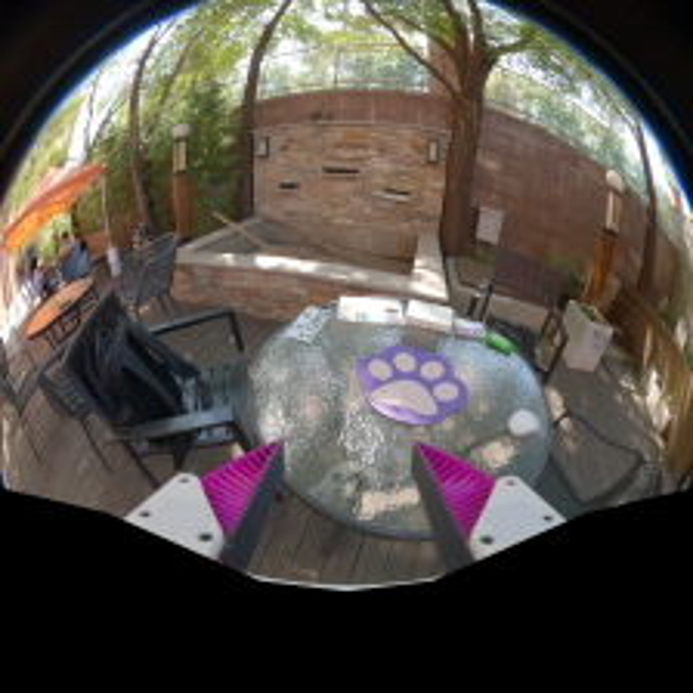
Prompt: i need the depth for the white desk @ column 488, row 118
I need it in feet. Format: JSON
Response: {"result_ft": null}

Prompt: Does this frame include the brick wall? Format: JSON
Response: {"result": true}

